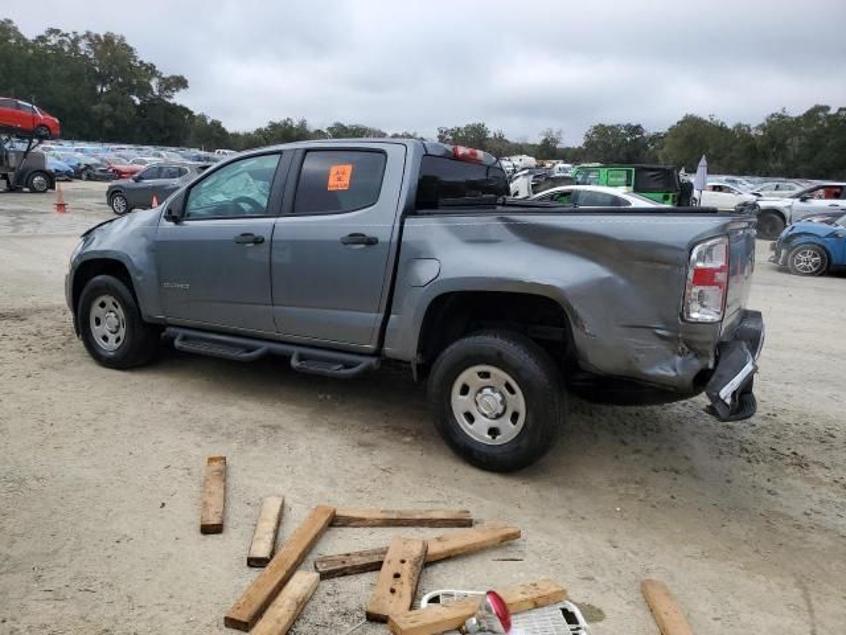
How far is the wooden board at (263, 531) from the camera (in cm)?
310.3
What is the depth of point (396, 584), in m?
2.781
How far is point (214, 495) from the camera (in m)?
3.396
